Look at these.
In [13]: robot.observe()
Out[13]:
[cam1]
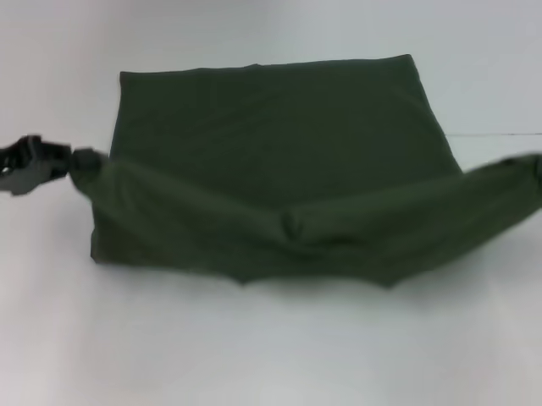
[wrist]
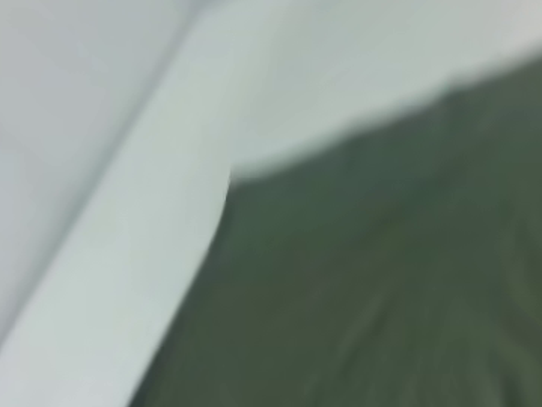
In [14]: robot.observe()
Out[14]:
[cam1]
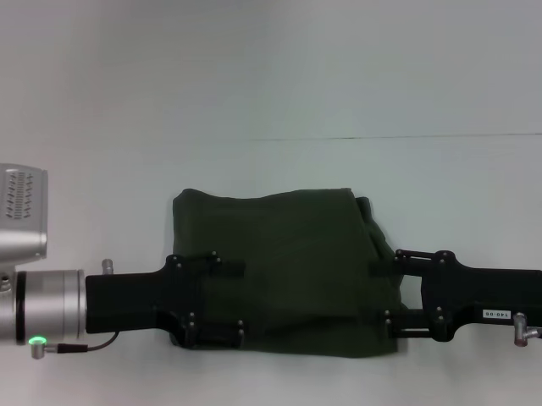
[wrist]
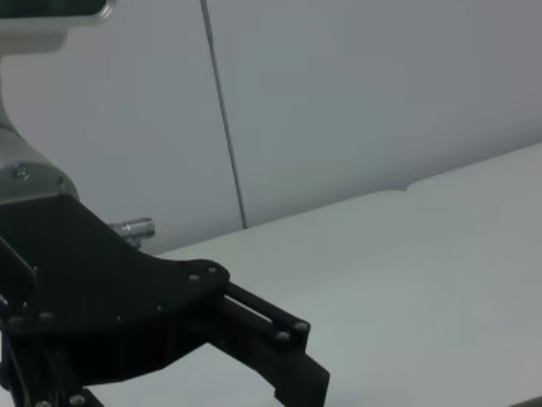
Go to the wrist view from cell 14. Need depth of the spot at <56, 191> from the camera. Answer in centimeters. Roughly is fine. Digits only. 42
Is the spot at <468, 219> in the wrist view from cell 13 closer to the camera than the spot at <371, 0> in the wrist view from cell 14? Yes.
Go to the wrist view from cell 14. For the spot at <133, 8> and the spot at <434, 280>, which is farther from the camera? spot at <133, 8>
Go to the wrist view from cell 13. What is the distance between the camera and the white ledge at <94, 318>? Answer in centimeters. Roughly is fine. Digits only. 88
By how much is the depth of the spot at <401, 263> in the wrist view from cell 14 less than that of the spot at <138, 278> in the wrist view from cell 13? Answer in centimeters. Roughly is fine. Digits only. 14
